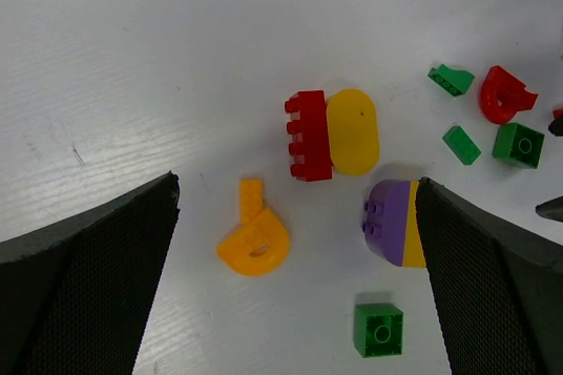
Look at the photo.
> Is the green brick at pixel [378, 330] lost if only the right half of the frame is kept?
no
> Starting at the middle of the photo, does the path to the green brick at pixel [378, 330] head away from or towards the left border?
away from
